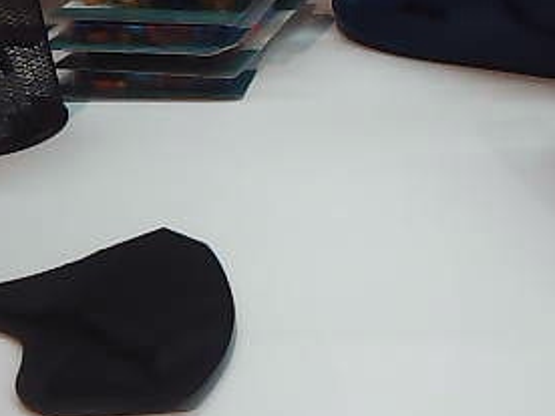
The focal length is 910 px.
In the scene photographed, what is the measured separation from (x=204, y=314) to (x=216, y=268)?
37mm

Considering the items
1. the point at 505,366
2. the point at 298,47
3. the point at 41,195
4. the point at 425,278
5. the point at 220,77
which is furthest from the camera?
the point at 298,47

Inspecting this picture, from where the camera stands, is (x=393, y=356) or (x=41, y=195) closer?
(x=393, y=356)

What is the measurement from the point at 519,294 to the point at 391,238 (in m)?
0.070

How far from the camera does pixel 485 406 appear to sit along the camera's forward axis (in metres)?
0.319

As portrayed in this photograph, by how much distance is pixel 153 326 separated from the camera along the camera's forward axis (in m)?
0.371

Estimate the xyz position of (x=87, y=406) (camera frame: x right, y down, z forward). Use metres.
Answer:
(-0.069, 0.072, 0.339)

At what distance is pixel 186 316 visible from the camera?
1.229 ft

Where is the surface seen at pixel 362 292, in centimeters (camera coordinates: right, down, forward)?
(3.6, 3.6, 38.6)

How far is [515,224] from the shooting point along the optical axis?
0.419 metres

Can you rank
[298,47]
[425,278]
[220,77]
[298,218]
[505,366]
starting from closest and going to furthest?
[505,366] < [425,278] < [298,218] < [220,77] < [298,47]

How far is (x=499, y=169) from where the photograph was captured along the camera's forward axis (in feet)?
1.533

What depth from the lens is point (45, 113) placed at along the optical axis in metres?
0.551

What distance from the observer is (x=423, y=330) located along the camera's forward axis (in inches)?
14.11

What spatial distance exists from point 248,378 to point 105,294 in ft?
0.276

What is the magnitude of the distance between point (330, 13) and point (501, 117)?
23.1cm

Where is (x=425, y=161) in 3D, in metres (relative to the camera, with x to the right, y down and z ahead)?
(0.079, -0.025, 0.482)

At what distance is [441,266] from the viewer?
39.6 centimetres

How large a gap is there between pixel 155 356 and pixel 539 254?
0.562 ft

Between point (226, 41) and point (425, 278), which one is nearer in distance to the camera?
point (425, 278)

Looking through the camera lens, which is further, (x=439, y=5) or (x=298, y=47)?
(x=298, y=47)

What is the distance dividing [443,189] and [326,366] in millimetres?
143

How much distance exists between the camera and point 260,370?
1.142ft
